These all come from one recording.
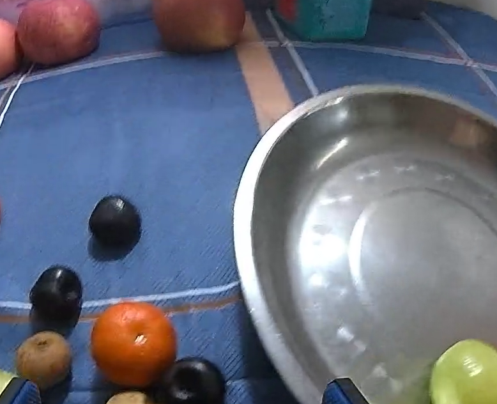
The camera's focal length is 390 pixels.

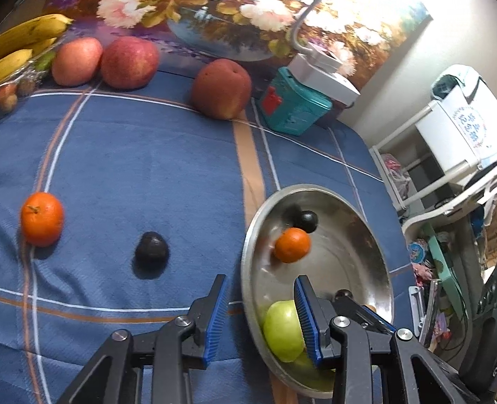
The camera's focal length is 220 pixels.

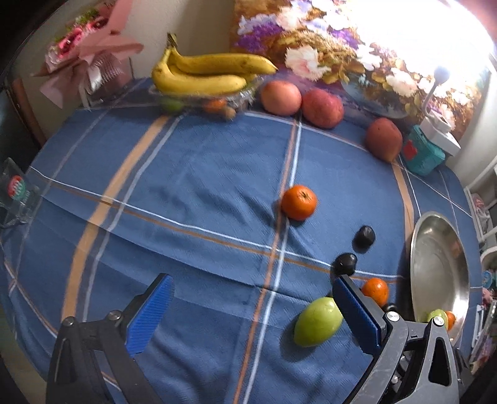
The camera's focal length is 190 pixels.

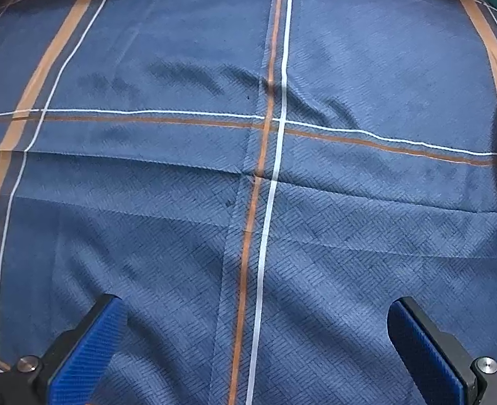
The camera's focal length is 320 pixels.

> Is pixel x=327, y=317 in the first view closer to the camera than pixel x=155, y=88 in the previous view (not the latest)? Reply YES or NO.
YES
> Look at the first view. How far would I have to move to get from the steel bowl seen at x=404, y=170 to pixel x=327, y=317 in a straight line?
4.6 in
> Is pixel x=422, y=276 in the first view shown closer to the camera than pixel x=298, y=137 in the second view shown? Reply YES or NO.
YES
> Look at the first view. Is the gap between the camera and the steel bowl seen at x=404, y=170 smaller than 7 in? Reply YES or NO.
NO
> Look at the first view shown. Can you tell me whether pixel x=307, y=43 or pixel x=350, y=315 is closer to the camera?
Pixel x=350, y=315
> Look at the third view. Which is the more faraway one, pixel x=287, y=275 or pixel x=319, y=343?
Pixel x=287, y=275
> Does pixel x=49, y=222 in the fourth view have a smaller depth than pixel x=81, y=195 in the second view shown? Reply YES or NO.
NO
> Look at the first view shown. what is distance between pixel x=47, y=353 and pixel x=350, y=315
5.6 in
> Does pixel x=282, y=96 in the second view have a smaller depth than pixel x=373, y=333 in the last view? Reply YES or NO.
NO
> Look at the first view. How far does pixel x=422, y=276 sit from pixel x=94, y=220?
7.0 in
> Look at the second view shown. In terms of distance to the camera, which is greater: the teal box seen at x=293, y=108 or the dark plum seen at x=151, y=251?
The teal box
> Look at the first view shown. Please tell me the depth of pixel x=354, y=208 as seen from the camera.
8.7 in
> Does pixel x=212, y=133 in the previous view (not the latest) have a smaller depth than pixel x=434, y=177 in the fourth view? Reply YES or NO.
NO
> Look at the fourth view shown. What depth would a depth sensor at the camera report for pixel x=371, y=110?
8.0 in
